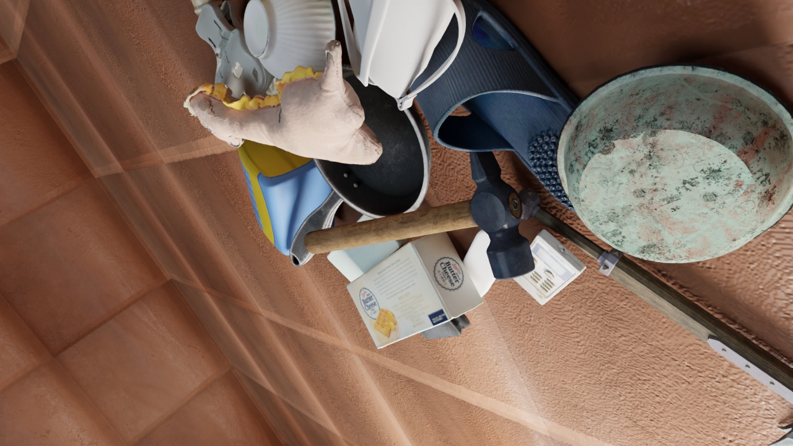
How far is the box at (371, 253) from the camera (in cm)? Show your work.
Edge pixels: (371, 218), (332, 264)
Actual size across the line of sight ≈ 8.8 cm
Size in the image = sqrt((371 - 332)^2 + (264 - 218)^2) = 60 px
Focal length ≈ 570 px
Distance from the camera = focal length * actual size / size in the image = 570 * 8.8 / 60 = 83.6 cm
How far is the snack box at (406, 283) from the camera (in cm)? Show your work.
Edge pixels: (361, 317), (464, 264)
Actual size across the line of sight ≈ 15.2 cm
Size in the image = sqrt((464 - 361)^2 + (317 - 264)^2) = 116 px
Distance from the camera = focal length * actual size / size in the image = 570 * 15.2 / 116 = 74.7 cm
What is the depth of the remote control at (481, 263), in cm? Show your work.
Edge pixels: (474, 236), (482, 296)
Actual size across the line of sight ≈ 7.1 cm
Size in the image = sqrt((482 - 474)^2 + (296 - 236)^2) = 61 px
Distance from the camera = focal length * actual size / size in the image = 570 * 7.1 / 61 = 66.3 cm
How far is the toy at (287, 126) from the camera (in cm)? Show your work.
Edge pixels: (183, 107), (363, 108)
Actual size across the line of sight ≈ 19.2 cm
Size in the image = sqrt((363 - 183)^2 + (108 - 107)^2) = 180 px
Distance from the camera = focal length * actual size / size in the image = 570 * 19.2 / 180 = 60.8 cm
